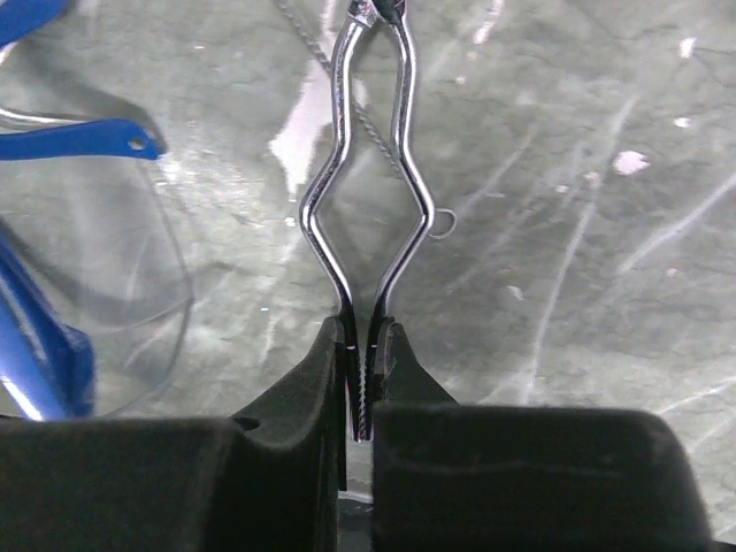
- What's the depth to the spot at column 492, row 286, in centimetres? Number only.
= 14.6
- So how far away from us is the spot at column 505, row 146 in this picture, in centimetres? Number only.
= 12.7
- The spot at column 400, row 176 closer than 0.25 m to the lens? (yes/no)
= yes
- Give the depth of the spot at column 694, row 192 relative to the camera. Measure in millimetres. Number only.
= 131
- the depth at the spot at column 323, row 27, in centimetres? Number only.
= 11.5
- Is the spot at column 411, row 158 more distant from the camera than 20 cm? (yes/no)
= no
